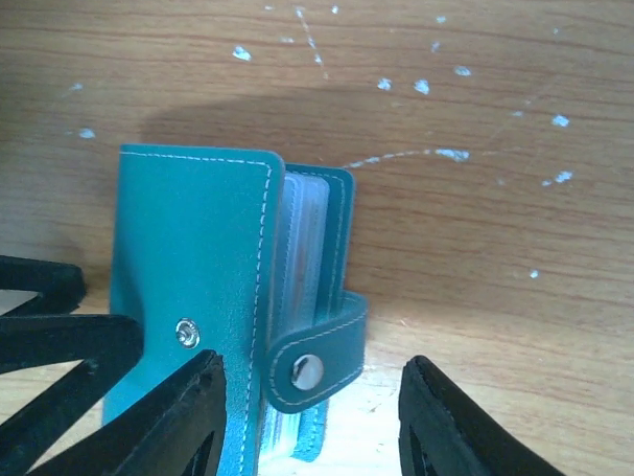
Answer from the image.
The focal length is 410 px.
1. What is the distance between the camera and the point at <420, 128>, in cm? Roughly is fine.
14
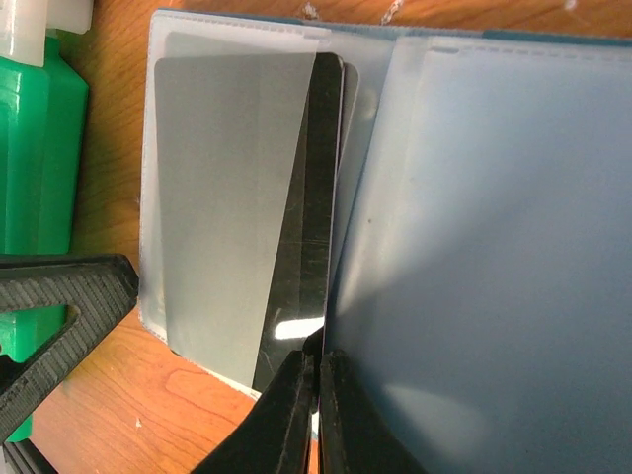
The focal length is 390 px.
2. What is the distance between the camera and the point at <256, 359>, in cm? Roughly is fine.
10
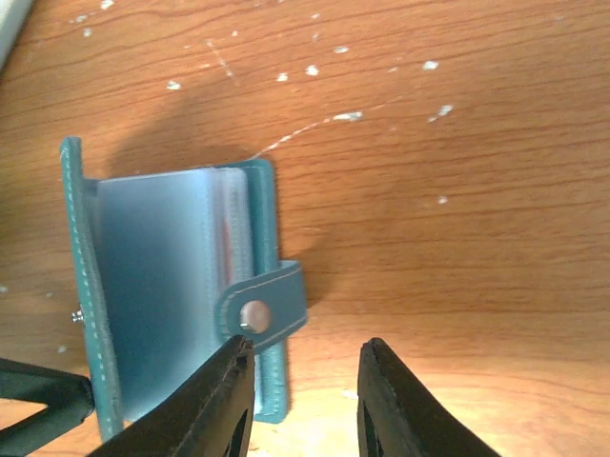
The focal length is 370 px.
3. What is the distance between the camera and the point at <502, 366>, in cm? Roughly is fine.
13
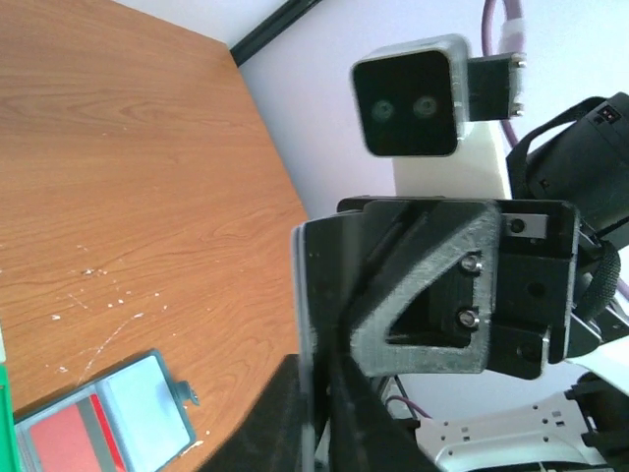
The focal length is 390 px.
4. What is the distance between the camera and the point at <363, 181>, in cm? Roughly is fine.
81
